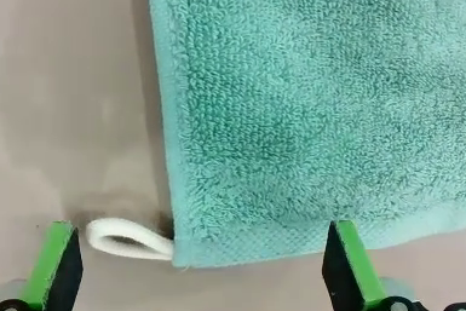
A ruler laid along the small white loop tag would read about 3.1 cm.
